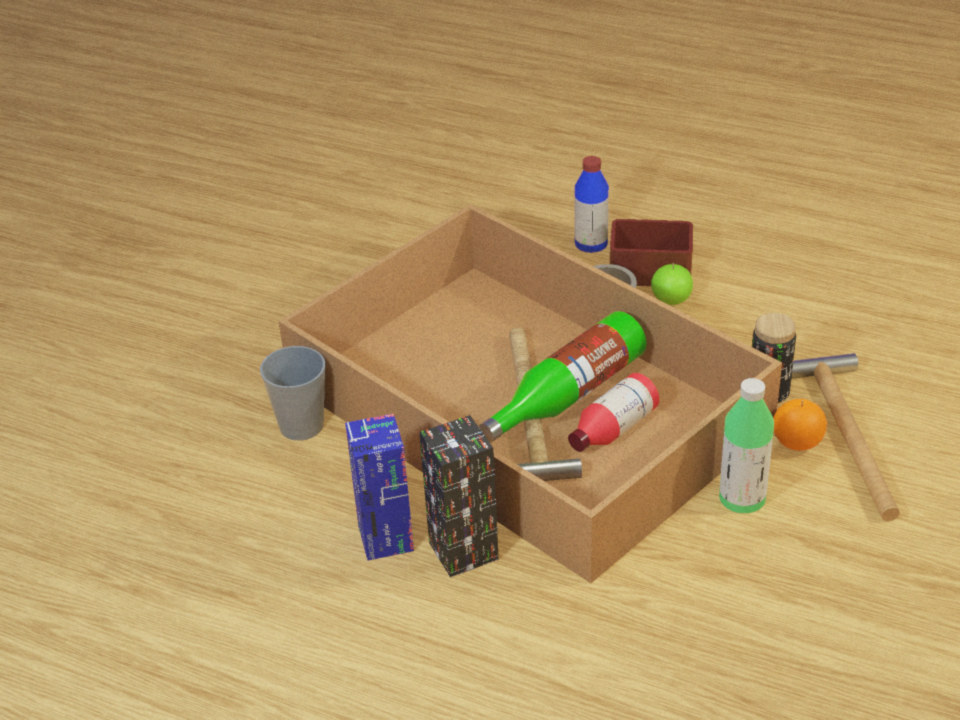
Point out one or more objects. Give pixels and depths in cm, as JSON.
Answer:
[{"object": "bottle", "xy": [746, 451], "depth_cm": 200.6}]

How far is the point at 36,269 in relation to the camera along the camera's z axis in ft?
8.46

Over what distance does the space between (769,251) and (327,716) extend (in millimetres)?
1127

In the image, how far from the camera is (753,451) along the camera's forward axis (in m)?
2.00

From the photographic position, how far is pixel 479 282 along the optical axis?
8.192ft

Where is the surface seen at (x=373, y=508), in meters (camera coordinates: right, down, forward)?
(-0.136, 0.190, 1.981)

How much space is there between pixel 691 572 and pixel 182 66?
1645 millimetres

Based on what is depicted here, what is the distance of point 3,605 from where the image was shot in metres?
2.00

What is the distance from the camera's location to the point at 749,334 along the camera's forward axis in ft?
7.78

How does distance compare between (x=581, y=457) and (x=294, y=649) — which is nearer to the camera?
(x=294, y=649)

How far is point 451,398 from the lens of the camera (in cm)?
228.0

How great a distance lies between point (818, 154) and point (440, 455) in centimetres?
118.2

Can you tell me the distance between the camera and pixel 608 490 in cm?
211.8

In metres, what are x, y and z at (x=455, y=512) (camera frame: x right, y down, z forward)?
(-0.031, 0.191, 1.941)

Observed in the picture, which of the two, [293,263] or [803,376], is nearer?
[803,376]

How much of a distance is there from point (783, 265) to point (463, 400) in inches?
23.74

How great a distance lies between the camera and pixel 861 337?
92.72 inches

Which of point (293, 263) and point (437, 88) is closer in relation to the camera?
point (293, 263)
